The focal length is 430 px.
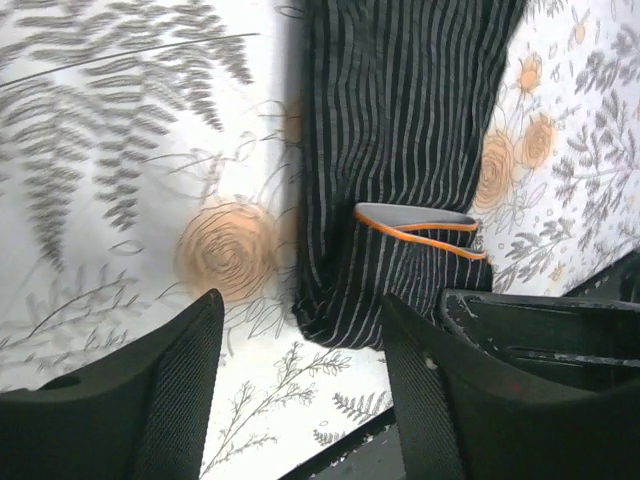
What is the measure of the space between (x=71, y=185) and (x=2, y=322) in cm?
4.5

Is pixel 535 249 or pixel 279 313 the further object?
pixel 535 249

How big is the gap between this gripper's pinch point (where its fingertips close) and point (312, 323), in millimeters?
30

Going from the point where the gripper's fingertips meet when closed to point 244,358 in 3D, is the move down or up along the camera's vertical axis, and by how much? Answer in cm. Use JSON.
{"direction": "down", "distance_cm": 2.7}

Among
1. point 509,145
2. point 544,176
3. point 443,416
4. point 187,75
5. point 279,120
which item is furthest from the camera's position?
point 544,176

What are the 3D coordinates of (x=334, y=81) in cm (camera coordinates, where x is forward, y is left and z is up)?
(15.9, -0.5, 5.8)

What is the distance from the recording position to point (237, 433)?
179 millimetres

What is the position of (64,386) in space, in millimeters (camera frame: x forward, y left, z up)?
(68, 41, -24)

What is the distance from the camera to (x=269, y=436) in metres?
0.189

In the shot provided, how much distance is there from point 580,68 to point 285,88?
19.4 centimetres

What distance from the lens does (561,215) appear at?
277 mm

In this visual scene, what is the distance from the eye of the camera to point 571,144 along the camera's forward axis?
0.264 m

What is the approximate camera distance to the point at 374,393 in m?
0.220

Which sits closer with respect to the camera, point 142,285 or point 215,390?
point 142,285

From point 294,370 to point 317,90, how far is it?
116mm

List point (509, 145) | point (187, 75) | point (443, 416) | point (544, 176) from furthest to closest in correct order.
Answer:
point (544, 176) > point (509, 145) > point (187, 75) > point (443, 416)

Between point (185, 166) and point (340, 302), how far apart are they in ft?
0.255

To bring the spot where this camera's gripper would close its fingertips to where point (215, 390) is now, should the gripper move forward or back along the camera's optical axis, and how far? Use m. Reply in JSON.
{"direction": "forward", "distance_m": 0.020}

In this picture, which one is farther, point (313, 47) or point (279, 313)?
point (279, 313)

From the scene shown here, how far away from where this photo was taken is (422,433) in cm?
9.5

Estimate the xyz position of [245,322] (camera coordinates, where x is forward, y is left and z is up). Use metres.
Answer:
(0.168, 0.029, -0.033)

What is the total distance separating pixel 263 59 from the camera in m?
0.148

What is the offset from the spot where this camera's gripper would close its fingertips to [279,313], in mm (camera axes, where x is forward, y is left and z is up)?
(28, 11, -10)

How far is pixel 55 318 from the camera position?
0.430ft

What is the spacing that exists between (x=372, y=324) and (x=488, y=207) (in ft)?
0.344

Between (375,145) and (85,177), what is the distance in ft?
0.348

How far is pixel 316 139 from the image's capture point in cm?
16.1
